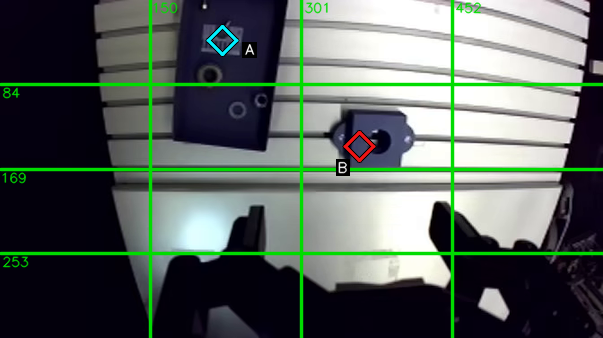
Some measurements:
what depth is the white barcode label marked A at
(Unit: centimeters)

40.6

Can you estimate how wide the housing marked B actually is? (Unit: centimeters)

8.1

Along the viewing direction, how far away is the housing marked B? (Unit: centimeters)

45.1

